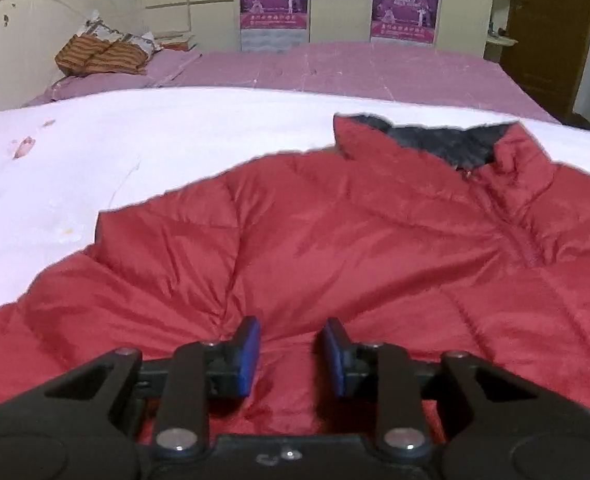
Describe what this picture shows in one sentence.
A red padded jacket lies spread on a white surface in front of a black gripper with blue-tipped fingers, with a pink-covered surface and purple posters in the background.
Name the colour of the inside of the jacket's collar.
Black
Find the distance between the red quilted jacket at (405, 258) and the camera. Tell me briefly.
Maybe 0.18 m.
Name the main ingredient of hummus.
Chickpeas
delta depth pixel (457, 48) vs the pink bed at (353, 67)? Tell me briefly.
Roughly 0.62 m farther from the camera.
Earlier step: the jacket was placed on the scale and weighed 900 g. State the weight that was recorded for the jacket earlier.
900 g
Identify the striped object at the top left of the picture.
A brown and black striped cushion or folded cloth
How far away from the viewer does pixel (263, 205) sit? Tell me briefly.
Maybe 0.21 m.
